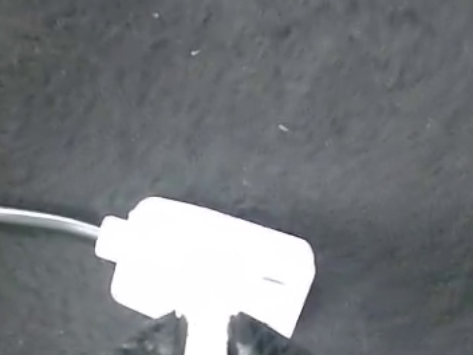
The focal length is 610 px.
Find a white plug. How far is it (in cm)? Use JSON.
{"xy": [204, 264], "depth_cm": 15.3}
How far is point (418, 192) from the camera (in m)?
0.160
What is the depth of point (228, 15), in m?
0.146
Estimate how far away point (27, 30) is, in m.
0.149
